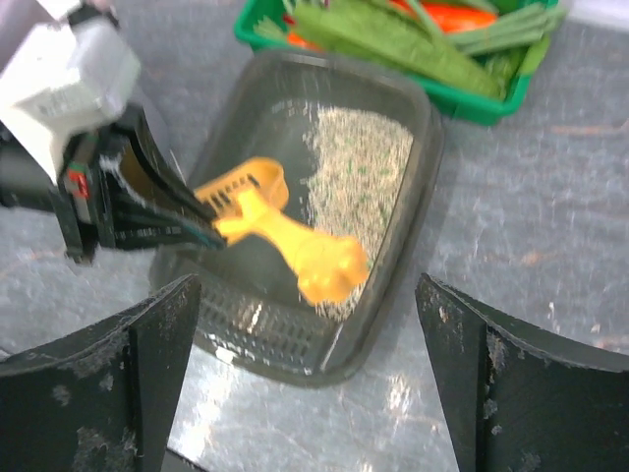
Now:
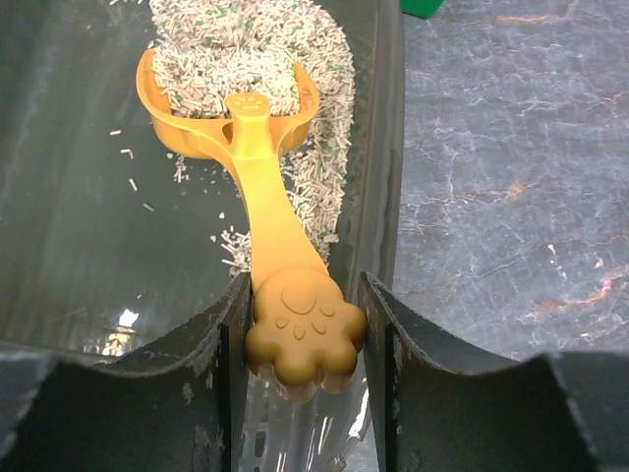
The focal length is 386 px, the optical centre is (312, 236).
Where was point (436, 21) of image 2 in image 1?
[496, 129]
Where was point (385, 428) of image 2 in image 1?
on the gripper
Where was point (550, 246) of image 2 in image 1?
[551, 304]
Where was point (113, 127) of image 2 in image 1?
hidden
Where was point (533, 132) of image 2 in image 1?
[559, 217]
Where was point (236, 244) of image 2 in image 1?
hidden
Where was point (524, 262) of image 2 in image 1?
[523, 310]
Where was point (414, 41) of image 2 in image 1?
[474, 143]
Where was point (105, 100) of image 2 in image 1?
hidden
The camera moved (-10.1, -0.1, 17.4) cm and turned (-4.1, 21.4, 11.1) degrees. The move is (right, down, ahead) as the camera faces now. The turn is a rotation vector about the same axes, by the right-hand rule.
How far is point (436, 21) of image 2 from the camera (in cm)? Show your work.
Same point in image 1: (496, 129)
Lens distortion: small
With the camera's turn undone = (496, 129) rotated by (4.1, -21.4, -11.1) degrees = (318, 91)
Parallax in x = 318 - 436 = -118 px
Pixels from centre = 318 - 312 = 6 px
Depth = (focal length * move right - pixels from centre * move ahead) / parallax = (386 * (-10.1) - 6 * 17.4) / (-118) = (-3898.6 - 104.4) / (-118) = -4003 / (-118) = 33.9 cm
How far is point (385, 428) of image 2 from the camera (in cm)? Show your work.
Same point in image 1: it moves with the camera, so can't triangulate
Depth by eye ≈ 10.1 cm
